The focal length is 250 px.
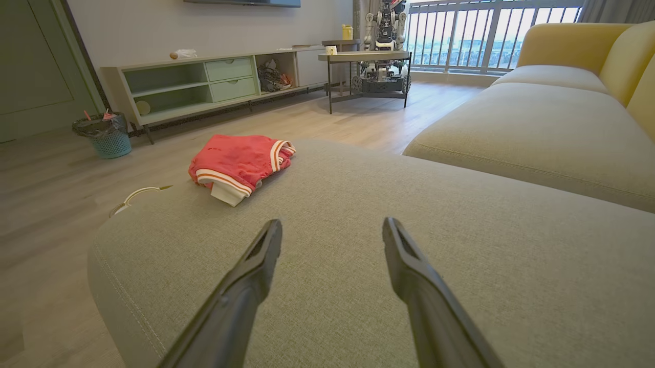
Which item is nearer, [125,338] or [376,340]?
[376,340]

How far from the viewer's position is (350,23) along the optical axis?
128.93 inches

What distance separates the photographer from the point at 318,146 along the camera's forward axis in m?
0.56

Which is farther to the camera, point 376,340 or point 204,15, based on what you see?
point 204,15

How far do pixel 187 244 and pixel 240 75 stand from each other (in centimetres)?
220.9

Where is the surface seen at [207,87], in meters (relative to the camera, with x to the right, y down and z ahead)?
(-0.946, -0.920, 1.956)

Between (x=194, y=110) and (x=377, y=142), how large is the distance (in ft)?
4.65

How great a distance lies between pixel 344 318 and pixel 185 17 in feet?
8.73

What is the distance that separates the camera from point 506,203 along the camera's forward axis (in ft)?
1.04

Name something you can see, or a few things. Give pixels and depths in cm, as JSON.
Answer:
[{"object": "bin", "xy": [105, 135], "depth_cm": 149.2}, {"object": "garment", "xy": [238, 164], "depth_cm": 38.9}]

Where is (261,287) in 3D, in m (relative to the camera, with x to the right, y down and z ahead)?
(-0.022, 0.028, 0.084)

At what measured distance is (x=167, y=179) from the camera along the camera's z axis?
4.269ft

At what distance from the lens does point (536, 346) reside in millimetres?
174

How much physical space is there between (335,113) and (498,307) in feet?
7.48

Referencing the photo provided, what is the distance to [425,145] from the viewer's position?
651mm

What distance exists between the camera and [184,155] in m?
1.59

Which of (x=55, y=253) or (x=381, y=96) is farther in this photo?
(x=381, y=96)

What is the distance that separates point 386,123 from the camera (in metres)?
1.99
